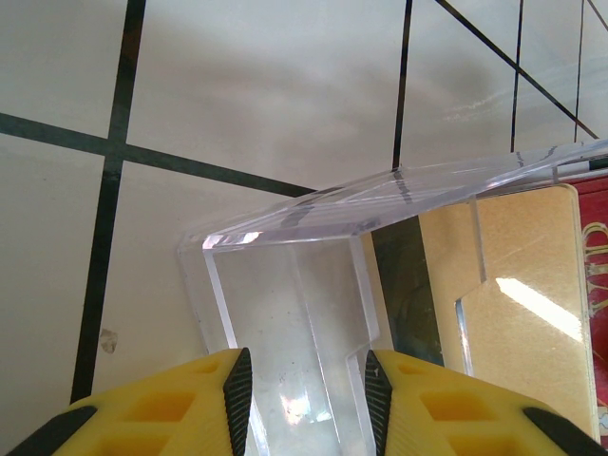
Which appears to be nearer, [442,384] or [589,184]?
[442,384]

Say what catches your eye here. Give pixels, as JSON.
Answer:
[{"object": "clear tray", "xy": [380, 195]}]

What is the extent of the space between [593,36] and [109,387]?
394 millimetres

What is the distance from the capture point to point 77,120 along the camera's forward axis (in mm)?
82

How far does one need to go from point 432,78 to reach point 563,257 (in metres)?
0.10

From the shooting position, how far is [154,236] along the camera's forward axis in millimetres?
92

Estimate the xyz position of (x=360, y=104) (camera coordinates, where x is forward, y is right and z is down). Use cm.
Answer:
(13.5, 2.1, -4.6)

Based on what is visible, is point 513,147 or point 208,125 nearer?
point 208,125

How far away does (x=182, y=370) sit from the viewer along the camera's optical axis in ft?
0.26

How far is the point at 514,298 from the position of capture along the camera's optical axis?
95 millimetres

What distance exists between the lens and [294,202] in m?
0.12

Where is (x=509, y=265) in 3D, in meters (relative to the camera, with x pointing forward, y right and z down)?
(0.093, 0.052, 0.009)

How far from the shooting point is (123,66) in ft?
0.29

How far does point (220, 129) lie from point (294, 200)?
31 millimetres

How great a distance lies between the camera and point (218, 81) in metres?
0.10

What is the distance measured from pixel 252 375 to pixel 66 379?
43 mm

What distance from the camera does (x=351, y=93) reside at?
0.436 ft

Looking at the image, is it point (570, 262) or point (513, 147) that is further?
point (513, 147)
